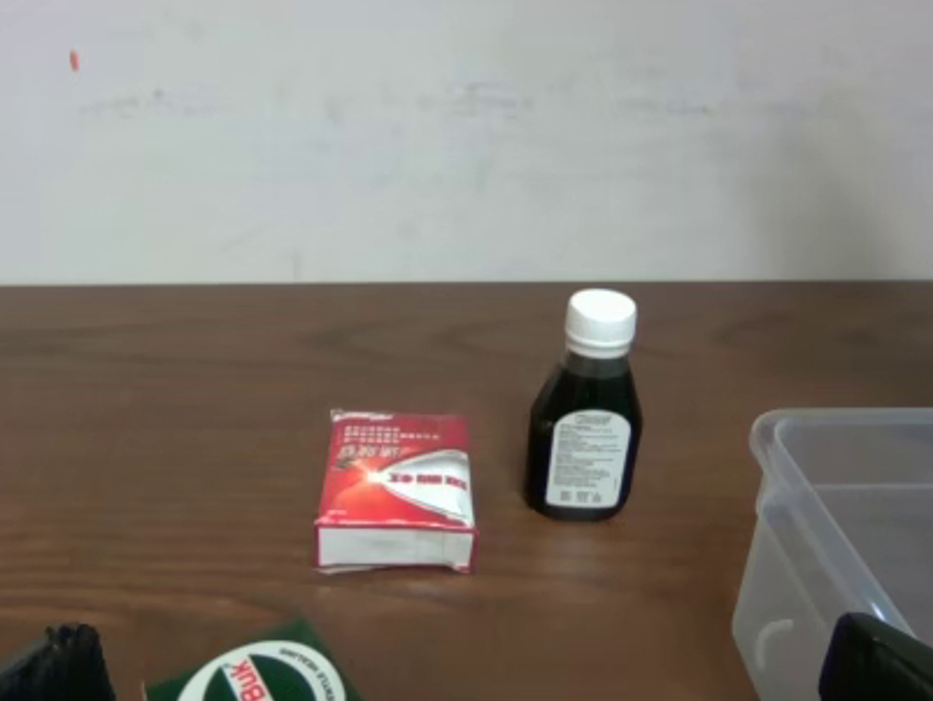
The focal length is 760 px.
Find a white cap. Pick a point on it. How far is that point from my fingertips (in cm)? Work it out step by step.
Where the fingertips would meet: at (440, 658), depth ≈ 9.5 cm
White cap: at (599, 308), depth ≈ 32.7 cm
Forward = object depth − fingertip depth = 32.7 − 9.5 = 23.2 cm
Right of the fingertips ≈ 6.6 cm
Down from the fingertips ≈ -6.9 cm
Straight-line distance = √(forward² + right² + down²) = √(23.2² + 6.6² + (-6.9)²) = 25.1 cm
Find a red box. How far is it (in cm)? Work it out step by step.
Location: (399, 480)
Edges: (325, 490), (471, 493)
Apparent size = √((471 − 325)² + (493 − 490)²) = 146 px
Actual size ≈ 6.6 cm
Distance = focal length × actual size / apparent size = 760 × 6.6 / 146 = 34.4 cm
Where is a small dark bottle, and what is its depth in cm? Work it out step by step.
Location: (585, 413)
Edges: (578, 521), (595, 288)
Apparent size = √((595 − 578)² + (521 − 288)²) = 234 px
Actual size ≈ 11.4 cm
Distance = focal length × actual size / apparent size = 760 × 11.4 / 234 = 37.0 cm
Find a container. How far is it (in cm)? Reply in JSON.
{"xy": [920, 501], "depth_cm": 29.0}
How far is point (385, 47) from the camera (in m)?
0.520
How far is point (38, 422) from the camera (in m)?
0.430
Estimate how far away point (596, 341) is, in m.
0.325
